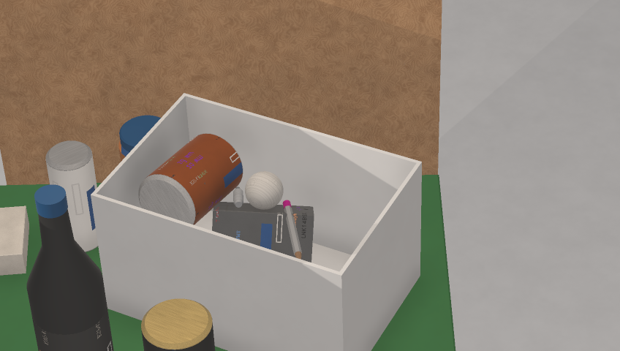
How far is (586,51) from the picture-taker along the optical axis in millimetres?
3722

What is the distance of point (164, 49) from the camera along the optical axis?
216.0cm

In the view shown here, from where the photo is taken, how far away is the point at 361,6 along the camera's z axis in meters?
2.12

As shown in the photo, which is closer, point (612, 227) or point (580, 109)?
point (612, 227)

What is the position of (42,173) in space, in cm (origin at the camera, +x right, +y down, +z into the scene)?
(-36.2, -0.2, 229.0)

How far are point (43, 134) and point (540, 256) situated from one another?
1.27 meters

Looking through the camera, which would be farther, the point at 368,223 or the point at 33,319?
the point at 368,223

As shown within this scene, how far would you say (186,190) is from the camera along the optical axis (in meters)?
1.83

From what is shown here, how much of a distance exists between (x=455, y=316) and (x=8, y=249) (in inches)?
51.30

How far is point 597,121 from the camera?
3529mm

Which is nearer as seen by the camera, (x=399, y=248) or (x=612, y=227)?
(x=399, y=248)

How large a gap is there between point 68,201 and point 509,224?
1499mm

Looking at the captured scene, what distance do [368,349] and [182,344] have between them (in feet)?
0.76

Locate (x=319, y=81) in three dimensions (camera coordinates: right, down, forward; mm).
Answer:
(12, -122, 2193)

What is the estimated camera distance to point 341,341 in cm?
177.3

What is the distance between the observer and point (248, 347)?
1.85 meters

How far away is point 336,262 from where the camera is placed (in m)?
1.97
